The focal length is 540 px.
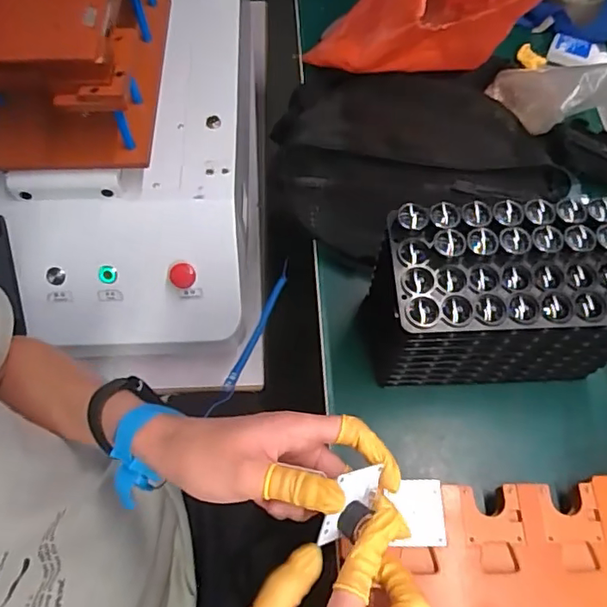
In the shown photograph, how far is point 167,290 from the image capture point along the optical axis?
0.64 metres

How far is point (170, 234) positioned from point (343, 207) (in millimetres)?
202

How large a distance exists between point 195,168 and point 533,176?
364 millimetres

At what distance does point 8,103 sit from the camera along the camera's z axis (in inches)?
21.61

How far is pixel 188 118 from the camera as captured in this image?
655mm

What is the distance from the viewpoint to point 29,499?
325 mm

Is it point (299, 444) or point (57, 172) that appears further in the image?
point (57, 172)

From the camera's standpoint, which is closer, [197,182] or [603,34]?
[197,182]

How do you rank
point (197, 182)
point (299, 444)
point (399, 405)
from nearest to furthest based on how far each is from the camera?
point (299, 444) < point (399, 405) < point (197, 182)

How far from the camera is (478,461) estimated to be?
0.47 m

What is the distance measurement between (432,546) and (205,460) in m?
0.20

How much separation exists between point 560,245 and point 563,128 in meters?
0.26

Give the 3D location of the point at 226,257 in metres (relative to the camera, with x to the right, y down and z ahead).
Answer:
(-0.088, -0.053, 0.622)

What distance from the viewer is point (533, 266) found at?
1.286 feet

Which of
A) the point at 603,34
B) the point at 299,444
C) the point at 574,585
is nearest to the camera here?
the point at 299,444

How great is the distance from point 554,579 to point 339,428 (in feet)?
0.69

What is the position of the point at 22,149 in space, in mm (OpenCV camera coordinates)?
(-294, -162, 566)

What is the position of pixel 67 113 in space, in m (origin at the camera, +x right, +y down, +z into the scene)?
(-0.242, -0.195, 0.553)

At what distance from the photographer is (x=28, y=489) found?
32.8 cm

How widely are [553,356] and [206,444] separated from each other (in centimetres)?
29.2

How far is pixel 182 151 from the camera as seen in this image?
63.5cm

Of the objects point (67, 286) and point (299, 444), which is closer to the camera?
point (299, 444)

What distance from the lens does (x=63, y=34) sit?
1.552 ft
